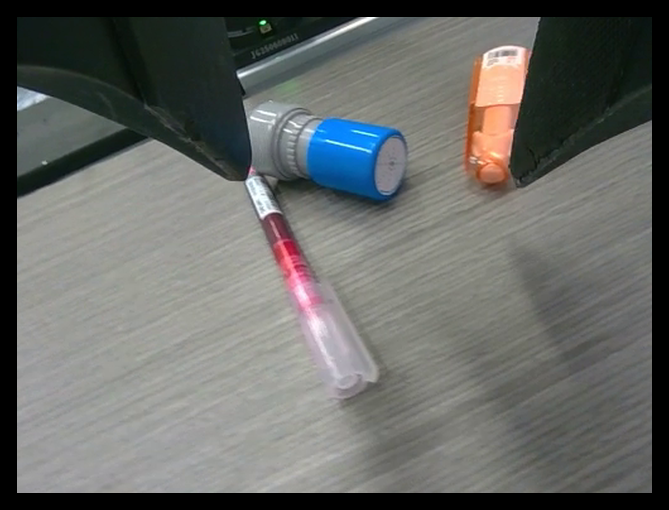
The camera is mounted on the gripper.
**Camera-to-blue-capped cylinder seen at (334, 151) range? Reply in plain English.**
I'd estimate 186 mm.

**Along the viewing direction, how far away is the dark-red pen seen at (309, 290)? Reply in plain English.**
About 164 mm from the camera.

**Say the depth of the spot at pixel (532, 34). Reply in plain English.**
I'd estimate 245 mm.

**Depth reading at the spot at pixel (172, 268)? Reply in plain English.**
Around 207 mm.

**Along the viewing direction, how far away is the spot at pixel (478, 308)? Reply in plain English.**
I'd say 148 mm.

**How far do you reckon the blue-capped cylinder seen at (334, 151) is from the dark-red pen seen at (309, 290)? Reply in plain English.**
They're about 56 mm apart.

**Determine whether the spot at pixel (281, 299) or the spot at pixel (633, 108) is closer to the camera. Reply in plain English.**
The spot at pixel (633, 108), I think.

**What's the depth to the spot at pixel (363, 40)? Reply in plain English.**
Maybe 299 mm.

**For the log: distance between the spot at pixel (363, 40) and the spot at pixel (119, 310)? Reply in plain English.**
~210 mm

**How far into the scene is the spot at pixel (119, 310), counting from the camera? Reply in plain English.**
Around 200 mm.

